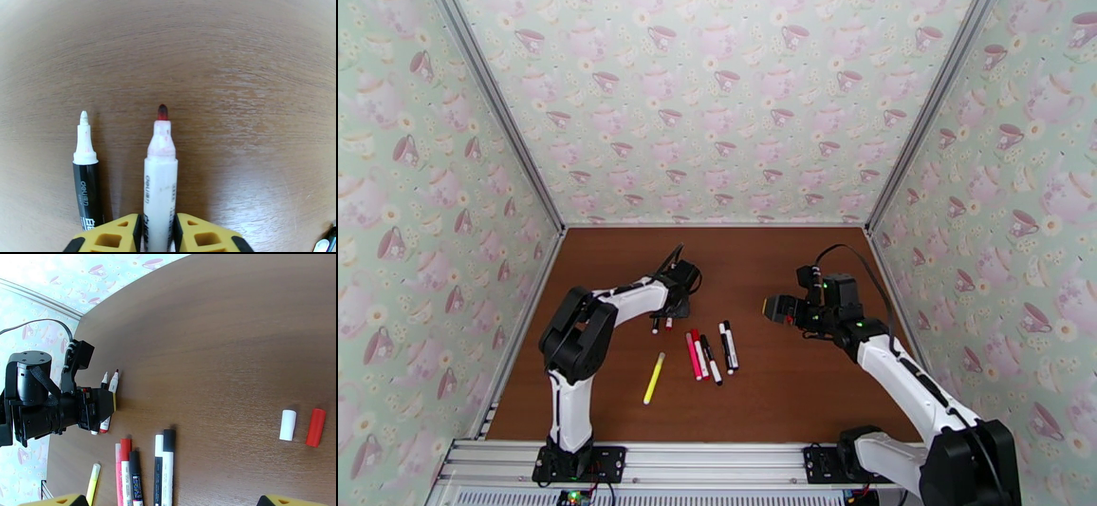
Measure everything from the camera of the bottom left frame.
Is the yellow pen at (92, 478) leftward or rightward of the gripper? left
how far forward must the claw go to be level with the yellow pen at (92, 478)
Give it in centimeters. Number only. 20.0
